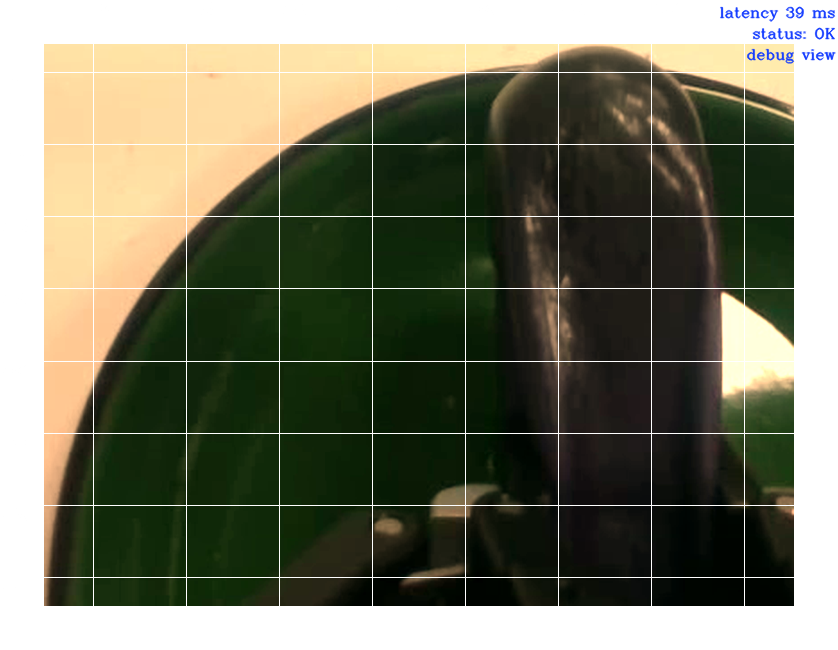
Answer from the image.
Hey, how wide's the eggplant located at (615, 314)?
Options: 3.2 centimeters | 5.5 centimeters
3.2 centimeters

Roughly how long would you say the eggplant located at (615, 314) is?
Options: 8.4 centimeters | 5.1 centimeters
8.4 centimeters

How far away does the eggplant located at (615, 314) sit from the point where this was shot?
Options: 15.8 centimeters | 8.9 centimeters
15.8 centimeters

